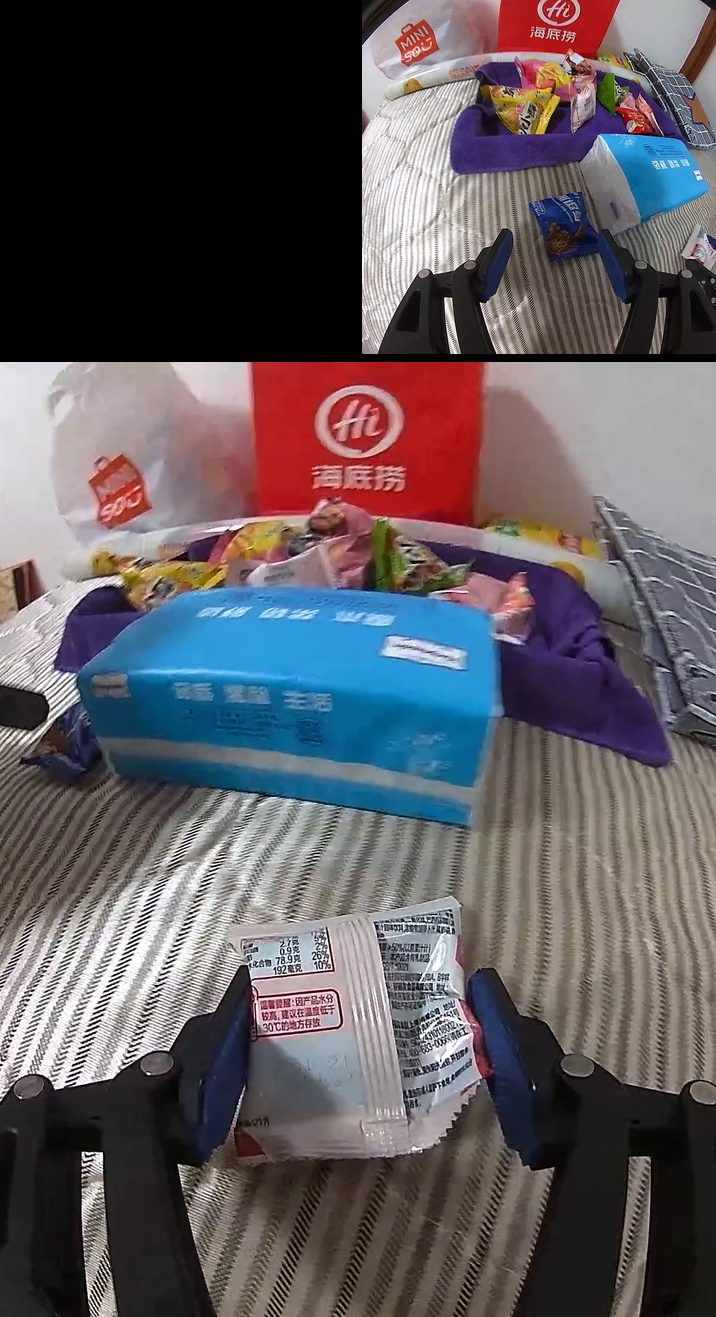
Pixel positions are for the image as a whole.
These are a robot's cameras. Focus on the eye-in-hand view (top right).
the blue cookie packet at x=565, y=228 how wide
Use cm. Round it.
Approximately 4 centimeters.
